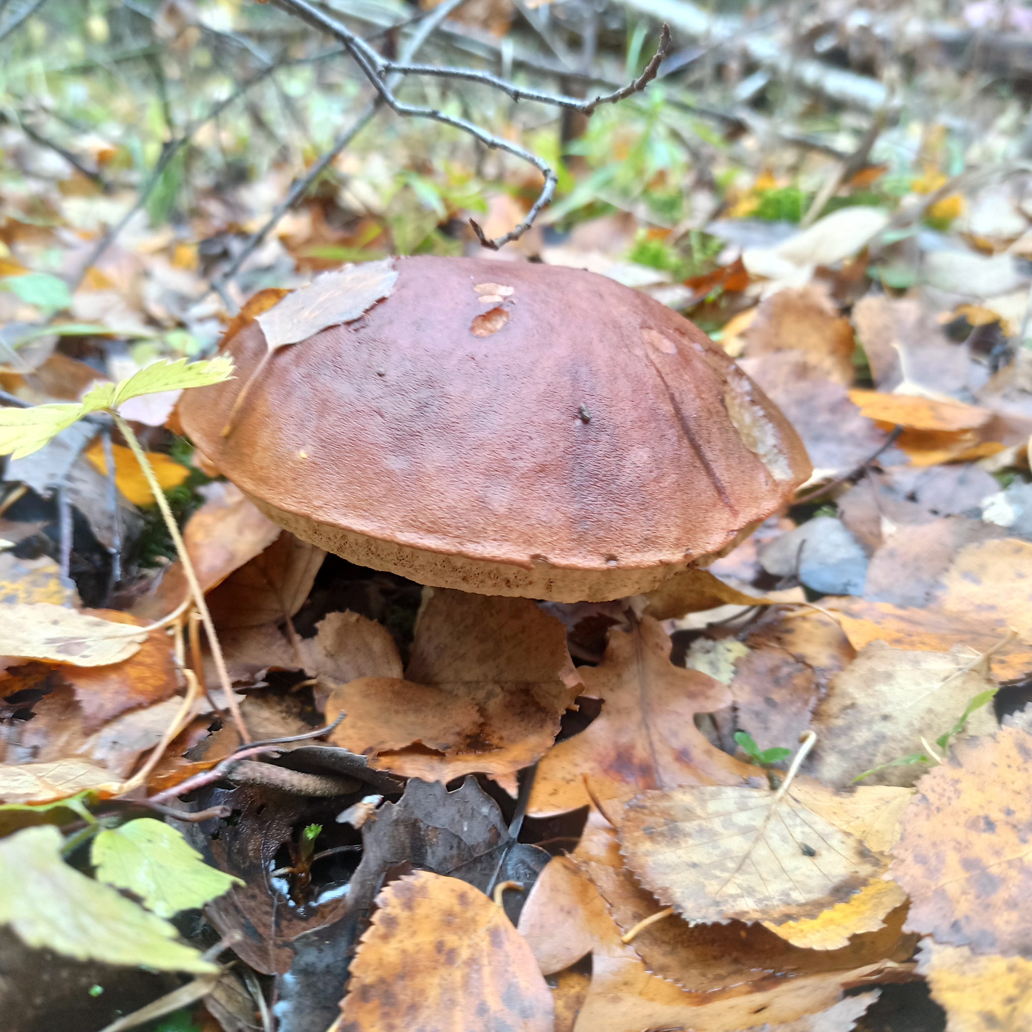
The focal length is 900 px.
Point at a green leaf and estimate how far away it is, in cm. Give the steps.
Position in the image: (157, 867)
Edge pixels: (93, 840), (225, 892)
Span in the image = √((225 - 93)² + (892 - 840)²) = 142 px
Real span ≈ 2.3 cm
Depth = focal length · real span / span in the image = 900 · 2.3 / 142 = 14.6 cm
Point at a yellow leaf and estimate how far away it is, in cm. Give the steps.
Position in the image: (844, 917)
Edge pixels: (782, 938), (905, 893)
Span in the image = √((905 - 782)² + (938 - 893)²) = 131 px
Real span ≈ 2.3 cm
Depth = focal length · real span / span in the image = 900 · 2.3 / 131 = 15.8 cm
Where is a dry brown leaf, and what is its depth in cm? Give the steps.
Position in the image: (735, 941)
Edge pixels: (598, 938), (905, 957)
Span in the image = √((905 - 598)² + (957 - 938)²) = 308 px
Real span ≈ 5.5 cm
Depth = focal length · real span / span in the image = 900 · 5.5 / 308 = 16.1 cm
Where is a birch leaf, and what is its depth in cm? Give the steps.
Position in the image: (741, 853)
Edge pixels: (619, 835), (879, 872)
Span in the image = √((879 - 619)² + (872 - 835)²) = 263 px
Real span ≈ 5.0 cm
Depth = focal length · real span / span in the image = 900 · 5.0 / 263 = 17.1 cm
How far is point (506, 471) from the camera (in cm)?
17.4
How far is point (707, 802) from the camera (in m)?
0.181
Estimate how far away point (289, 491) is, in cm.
17.8
